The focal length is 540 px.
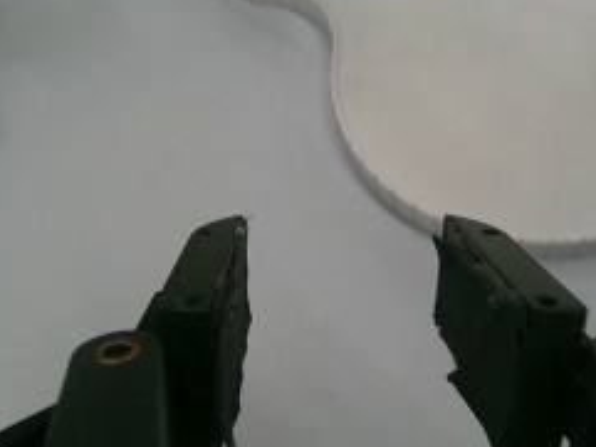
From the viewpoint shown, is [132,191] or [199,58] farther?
[199,58]

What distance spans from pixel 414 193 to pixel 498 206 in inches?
1.23

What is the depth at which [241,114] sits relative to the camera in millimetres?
263

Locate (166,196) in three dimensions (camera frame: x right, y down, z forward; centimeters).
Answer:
(-6.2, -1.3, 25.5)

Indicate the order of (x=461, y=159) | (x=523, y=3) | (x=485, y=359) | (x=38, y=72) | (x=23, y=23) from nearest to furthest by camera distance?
(x=485, y=359)
(x=461, y=159)
(x=523, y=3)
(x=38, y=72)
(x=23, y=23)

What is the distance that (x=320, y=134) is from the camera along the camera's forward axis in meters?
0.246

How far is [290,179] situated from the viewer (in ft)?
0.792

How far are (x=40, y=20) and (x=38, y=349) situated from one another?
0.208 m

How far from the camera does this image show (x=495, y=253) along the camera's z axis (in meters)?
0.087

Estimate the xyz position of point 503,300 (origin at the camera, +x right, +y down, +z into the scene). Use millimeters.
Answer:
(29, 11, 76)

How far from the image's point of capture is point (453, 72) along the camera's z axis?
0.227m

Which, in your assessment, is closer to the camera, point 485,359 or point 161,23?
point 485,359

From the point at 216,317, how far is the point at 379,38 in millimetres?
202

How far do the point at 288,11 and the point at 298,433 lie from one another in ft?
0.678

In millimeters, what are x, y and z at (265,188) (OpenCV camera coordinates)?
(-14, -16, 243)

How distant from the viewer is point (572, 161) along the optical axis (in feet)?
0.647

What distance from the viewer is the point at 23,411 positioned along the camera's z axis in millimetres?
230

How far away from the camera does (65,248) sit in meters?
0.258

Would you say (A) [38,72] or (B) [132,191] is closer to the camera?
(B) [132,191]

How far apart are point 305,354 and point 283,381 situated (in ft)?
0.044

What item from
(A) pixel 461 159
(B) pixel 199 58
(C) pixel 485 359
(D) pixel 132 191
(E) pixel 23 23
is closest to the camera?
(C) pixel 485 359

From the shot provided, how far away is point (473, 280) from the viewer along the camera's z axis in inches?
3.35

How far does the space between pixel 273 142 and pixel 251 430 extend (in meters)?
0.127
